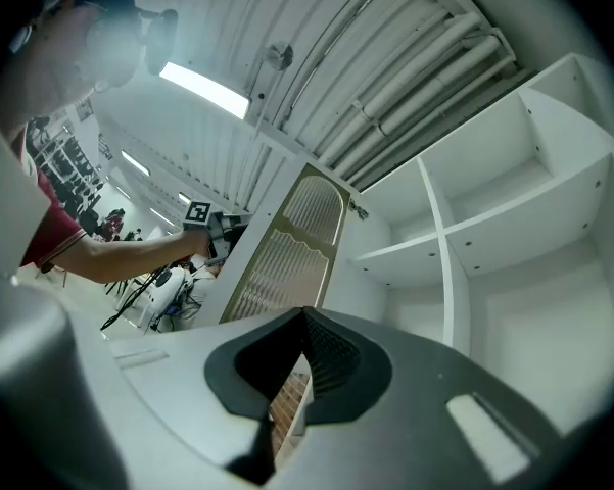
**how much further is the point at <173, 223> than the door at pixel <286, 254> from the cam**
400.7 cm

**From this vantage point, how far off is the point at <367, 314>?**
45.4 cm

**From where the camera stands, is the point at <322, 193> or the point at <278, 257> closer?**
The point at <278, 257>

